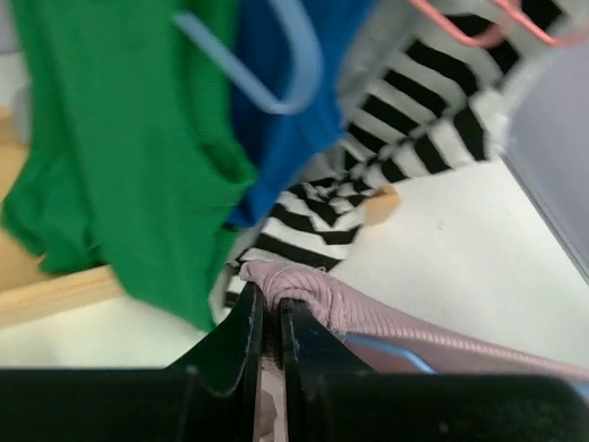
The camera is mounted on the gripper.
estimated 3D distance, the surface at (78, 288) to the surface at (510, 177)	0.63 m
depth to the surface at (90, 91)	0.29 m
straight-line distance the surface at (22, 73) to the surface at (276, 75)	0.44 m
